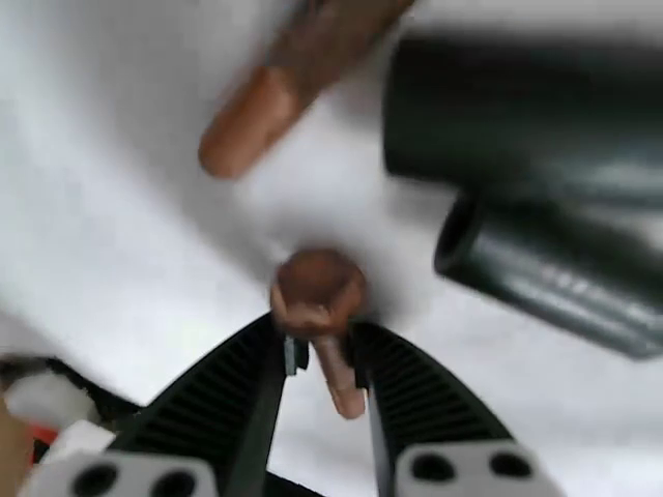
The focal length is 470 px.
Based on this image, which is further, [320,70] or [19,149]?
[19,149]

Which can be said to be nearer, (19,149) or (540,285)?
(540,285)

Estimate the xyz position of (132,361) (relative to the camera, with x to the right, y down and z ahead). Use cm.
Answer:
(-8.4, 4.7, 19.9)

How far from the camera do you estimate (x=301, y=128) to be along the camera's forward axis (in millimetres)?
94

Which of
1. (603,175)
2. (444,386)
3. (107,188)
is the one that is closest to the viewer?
(603,175)

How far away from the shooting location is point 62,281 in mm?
171

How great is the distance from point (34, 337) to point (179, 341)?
0.306 feet

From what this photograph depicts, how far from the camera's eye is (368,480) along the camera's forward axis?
0.203m

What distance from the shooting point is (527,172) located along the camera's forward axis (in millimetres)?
73

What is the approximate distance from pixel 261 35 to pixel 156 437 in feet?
0.243

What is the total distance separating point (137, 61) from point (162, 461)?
7.6 cm

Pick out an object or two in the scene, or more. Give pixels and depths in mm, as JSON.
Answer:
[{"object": "copper bolt", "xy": [316, 300], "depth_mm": 108}]

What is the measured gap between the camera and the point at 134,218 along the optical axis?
0.132 metres

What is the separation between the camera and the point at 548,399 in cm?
12.4

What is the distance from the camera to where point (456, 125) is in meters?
0.073

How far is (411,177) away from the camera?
83mm

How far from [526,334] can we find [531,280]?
32mm

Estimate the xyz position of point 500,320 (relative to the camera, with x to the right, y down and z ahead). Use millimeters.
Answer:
(40, 16, 111)
